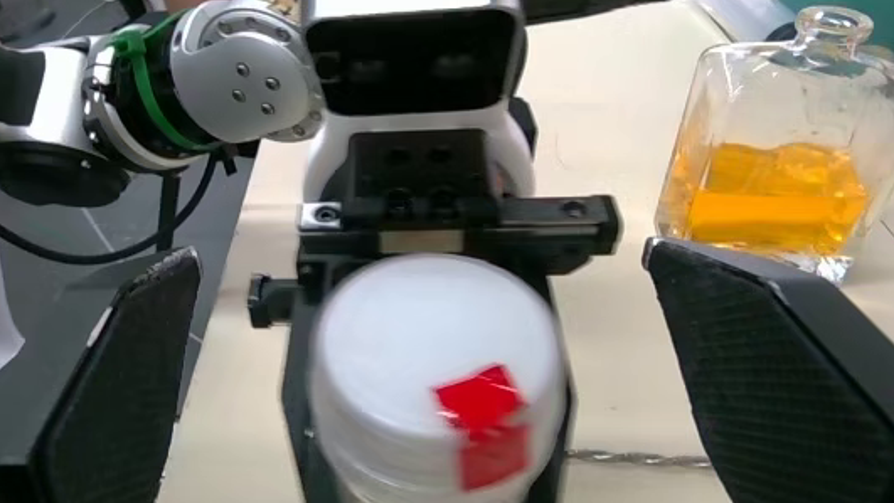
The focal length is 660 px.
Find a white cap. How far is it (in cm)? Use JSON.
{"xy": [413, 325], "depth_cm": 9.2}
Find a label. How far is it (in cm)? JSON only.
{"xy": [480, 404], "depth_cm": 8.2}
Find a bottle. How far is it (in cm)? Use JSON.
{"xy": [438, 379], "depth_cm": 8.5}
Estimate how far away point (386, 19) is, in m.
0.114
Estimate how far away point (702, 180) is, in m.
0.330
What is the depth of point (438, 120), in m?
0.148
